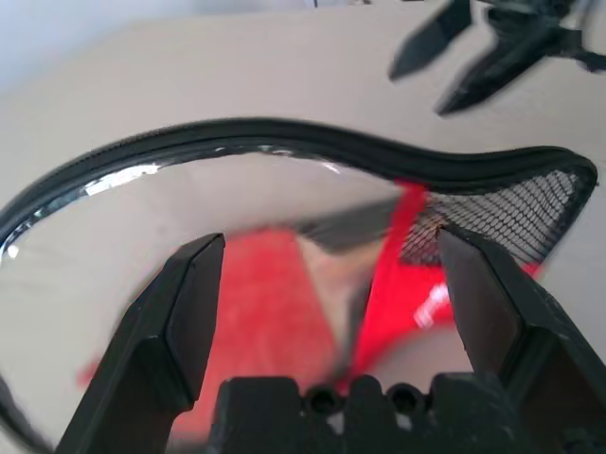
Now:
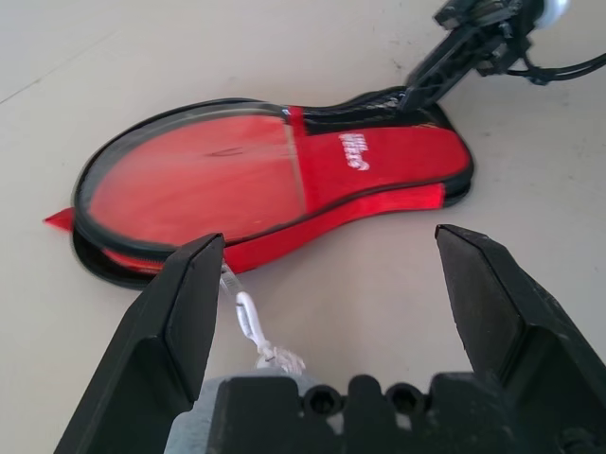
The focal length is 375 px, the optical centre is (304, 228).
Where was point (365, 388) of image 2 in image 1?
on the gripper
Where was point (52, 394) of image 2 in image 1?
out of view
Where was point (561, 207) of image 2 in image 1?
out of view
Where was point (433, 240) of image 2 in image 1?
hidden
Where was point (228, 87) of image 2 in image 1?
[269, 190]
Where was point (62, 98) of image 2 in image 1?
[111, 215]
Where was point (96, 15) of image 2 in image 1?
[140, 121]
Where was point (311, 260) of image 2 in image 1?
hidden
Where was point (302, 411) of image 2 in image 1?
on the gripper
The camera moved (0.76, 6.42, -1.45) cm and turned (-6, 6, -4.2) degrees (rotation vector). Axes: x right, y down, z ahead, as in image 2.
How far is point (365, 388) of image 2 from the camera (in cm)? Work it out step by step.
Match in image 1: it moves with the camera, so can't triangulate
Depth by eye ≈ 6.4 cm
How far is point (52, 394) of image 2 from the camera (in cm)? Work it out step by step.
Match in image 1: out of view, so can't triangulate
Depth by eye ≈ 19.7 cm
